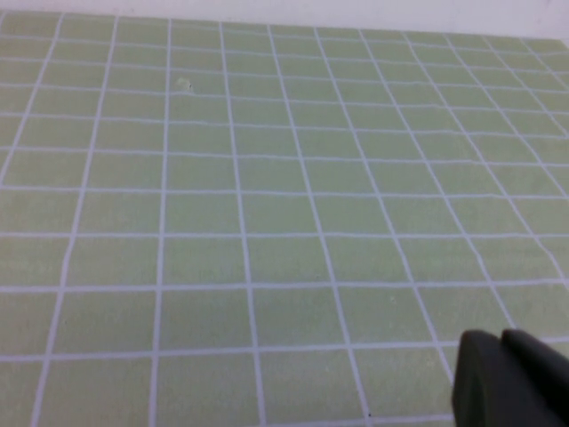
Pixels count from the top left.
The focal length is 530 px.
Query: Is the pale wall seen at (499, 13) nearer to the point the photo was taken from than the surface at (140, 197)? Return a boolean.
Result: False
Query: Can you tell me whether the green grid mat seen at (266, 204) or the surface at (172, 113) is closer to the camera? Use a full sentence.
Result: Depth-wise, of the green grid mat seen at (266, 204) and the surface at (172, 113), the nearer is the green grid mat seen at (266, 204).
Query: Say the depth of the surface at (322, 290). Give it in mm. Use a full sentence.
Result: Relative to the camera, the surface at (322, 290) sits at a depth of 270 millimetres.
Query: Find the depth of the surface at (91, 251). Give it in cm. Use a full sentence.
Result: The surface at (91, 251) lies at roughly 26.7 centimetres from the camera.
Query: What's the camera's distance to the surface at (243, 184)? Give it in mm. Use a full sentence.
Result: The z-distance from the camera to the surface at (243, 184) is 317 millimetres.
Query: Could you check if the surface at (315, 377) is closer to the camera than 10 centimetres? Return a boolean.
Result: False
